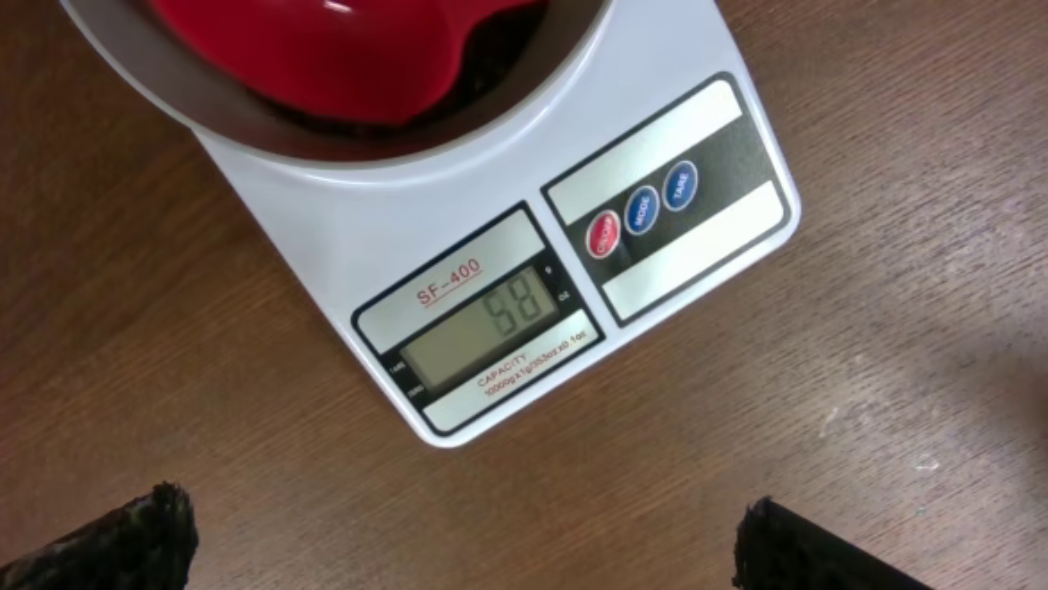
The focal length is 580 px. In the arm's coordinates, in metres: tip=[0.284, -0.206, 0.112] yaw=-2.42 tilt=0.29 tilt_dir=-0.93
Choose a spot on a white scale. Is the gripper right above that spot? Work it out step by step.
White scale: at (498, 251)
Spot straight below the gripper: (467, 370)
Error right in the image: about 0.009 m
Error up in the image: about 0.041 m
Image right, in the arm's axes = (cos(yaw), sin(yaw)) = (cos(-2.42), sin(-2.42)) = (-0.751, -0.661)
Image up, in the arm's axes = (-sin(yaw), cos(yaw)) = (0.661, -0.751)
Move = error right * image right + error up * image up = 0.009 * (-0.751, -0.661) + 0.041 * (0.661, -0.751) = (0.020, -0.037) m
Target = tip + move = (0.284, -0.206) + (0.020, -0.037) = (0.304, -0.243) m
Distance to move = sqrt(0.020^2 + (-0.037)^2) = 0.042 m
Lined up (within 0.02 m)? 0.042 >= 0.02, so no
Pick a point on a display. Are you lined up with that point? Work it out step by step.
Display: at (494, 322)
Spot straight below the gripper: (467, 370)
Error right in the image: about 0.009 m
Error up in the image: about 0.016 m
Image right, in the arm's axes = (cos(yaw), sin(yaw)) = (cos(-2.42), sin(-2.42)) = (-0.751, -0.661)
Image up, in the arm's axes = (-sin(yaw), cos(yaw)) = (0.661, -0.751)
Move = error right * image right + error up * image up = 0.009 * (-0.751, -0.661) + 0.016 * (0.661, -0.751) = (0.004, -0.018) m
Target = tip + move = (0.284, -0.206) + (0.004, -0.018) = (0.288, -0.224) m
Distance to move = sqrt(0.004^2 + (-0.018)^2) = 0.018 m
Lined up (within 0.02 m)? 0.018 < 0.02, so yes
